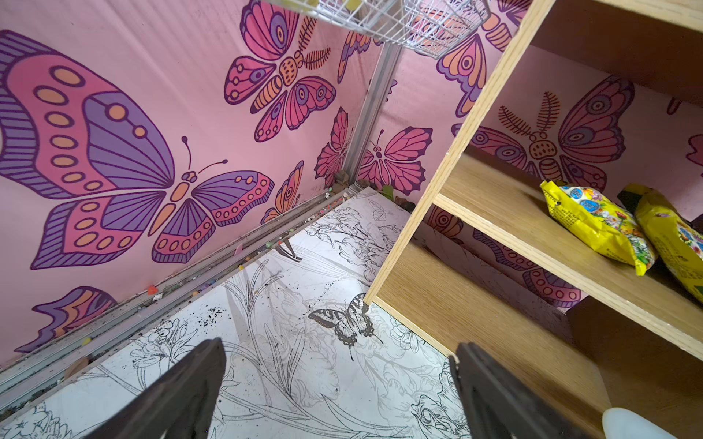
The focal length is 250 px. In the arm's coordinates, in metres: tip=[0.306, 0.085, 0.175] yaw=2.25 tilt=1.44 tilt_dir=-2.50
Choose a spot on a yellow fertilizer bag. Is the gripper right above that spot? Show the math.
Yellow fertilizer bag: pixel (594, 218)
Spot straight below the gripper: below the picture
Offset right in the picture ≈ 0.247 m
Offset up in the picture ≈ 0.144 m
Picture right, in the arm's axes = (cos(yaw), sin(yaw)) = (cos(2.25), sin(2.25)) = (-0.628, 0.778)
Picture up, in the arm's axes = (-sin(yaw), cos(yaw)) = (-0.778, -0.628)
Move = offset right * picture right + offset up * picture up = 0.247 * (-0.628, 0.778) + 0.144 * (-0.778, -0.628) = (-0.267, 0.102) m
Goal = tip + move = (0.306, 0.085) + (-0.267, 0.102) = (0.039, 0.187) m
Distance to move = sqrt((-0.267)^2 + 0.102^2) = 0.286 m
Lined up (within 0.02 m)? 0.286 >= 0.02, so no
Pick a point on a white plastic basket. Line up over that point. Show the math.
White plastic basket: pixel (428, 26)
Spot straight below the gripper: below the picture
Offset right in the picture ≈ 0.042 m
Offset up in the picture ≈ 0.211 m
Picture right, in the arm's axes = (cos(yaw), sin(yaw)) = (cos(2.25), sin(2.25)) = (-0.628, 0.778)
Picture up, in the arm's axes = (-sin(yaw), cos(yaw)) = (-0.778, -0.628)
Move = offset right * picture right + offset up * picture up = 0.042 * (-0.628, 0.778) + 0.211 * (-0.778, -0.628) = (-0.191, -0.100) m
Goal = tip + move = (0.306, 0.085) + (-0.191, -0.100) = (0.115, -0.015) m
Distance to move = sqrt((-0.191)^2 + (-0.100)^2) = 0.216 m
Lined up already (within 0.02 m)? 0.216 >= 0.02, so no
